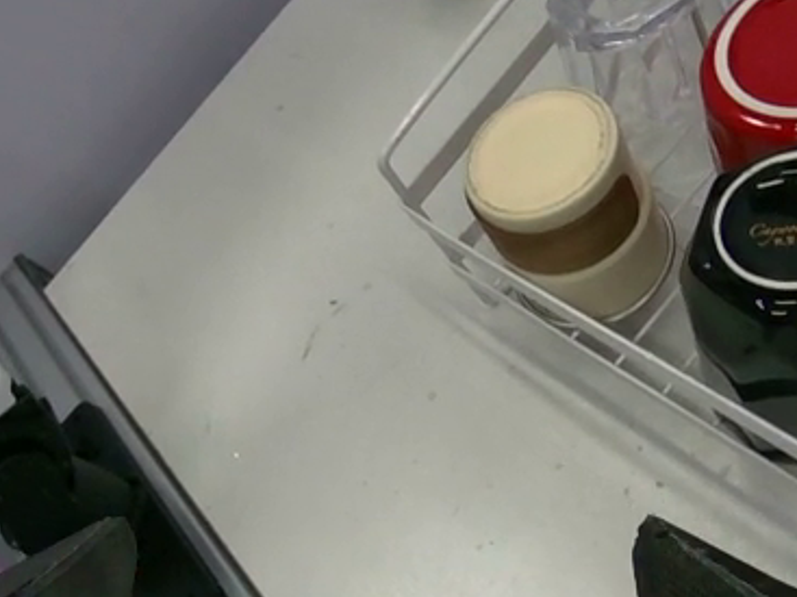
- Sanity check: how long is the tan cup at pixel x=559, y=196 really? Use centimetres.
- Tip to tip, the tan cup at pixel x=559, y=196 measures about 10.1 centimetres.
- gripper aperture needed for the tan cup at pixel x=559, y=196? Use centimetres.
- The real-world width of the tan cup at pixel x=559, y=196 is close to 6.2 centimetres.
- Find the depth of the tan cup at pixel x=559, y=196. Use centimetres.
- The z-distance from the camera to the tan cup at pixel x=559, y=196 is 32.1 centimetres.
